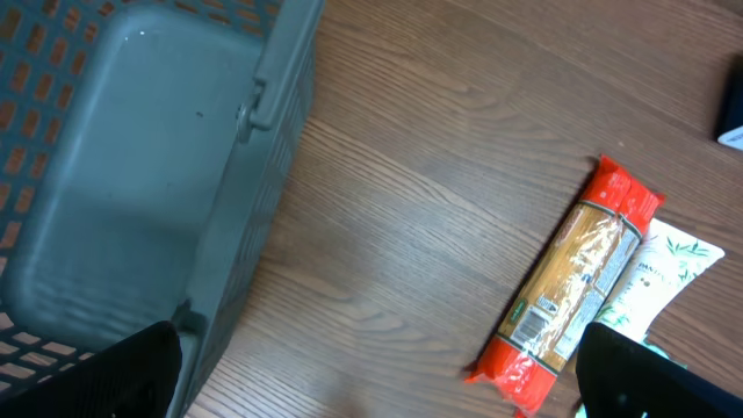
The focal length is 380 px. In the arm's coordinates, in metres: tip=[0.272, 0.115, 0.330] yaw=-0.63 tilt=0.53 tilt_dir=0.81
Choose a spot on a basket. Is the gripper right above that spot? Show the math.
Basket: pixel (156, 88)
Where the gripper would land: (349, 261)
Offset right in the image: about -0.216 m
Offset up in the image: about 0.190 m
Image right, in the arm's axes = (cos(yaw), sin(yaw)) = (cos(-0.63), sin(-0.63)) = (0.808, -0.589)
Image up, in the arm's axes = (-sin(yaw), cos(yaw)) = (0.589, 0.808)
Move = offset right * image right + offset up * image up = -0.216 * (0.808, -0.589) + 0.190 * (0.589, 0.808) = (-0.063, 0.281) m
Target = tip + move = (0.272, 0.115) + (-0.063, 0.281) = (0.209, 0.396) m
Distance to move = sqrt((-0.063)^2 + 0.281^2) = 0.288 m
Lined up (within 0.02 m)? 0.288 >= 0.02, so no
